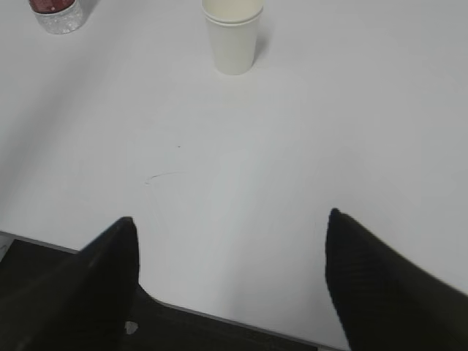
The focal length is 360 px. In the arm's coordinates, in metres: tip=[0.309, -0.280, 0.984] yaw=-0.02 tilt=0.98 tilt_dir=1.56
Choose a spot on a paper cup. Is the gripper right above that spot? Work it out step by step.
Paper cup: at (232, 50)
Spot straight below the gripper: (231, 327)
Error right in the image ≈ 0.006 m
Error up in the image ≈ 0.306 m
Image right, in the arm's axes = (cos(yaw), sin(yaw)) = (cos(-0.02), sin(-0.02)) = (1.000, -0.020)
Image up, in the arm's axes = (-sin(yaw), cos(yaw)) = (0.020, 1.000)
Move = error right × image right + error up × image up = 0.006 × (1.000, -0.020) + 0.306 × (0.020, 1.000) = (0.012, 0.306) m
Target = tip + move = (0.309, -0.280) + (0.012, 0.306) = (0.321, 0.026) m
Distance to move = √(0.012² + 0.306²) = 0.306 m
Lined up (within 0.02 m)? 0.306 ≥ 0.02, so no
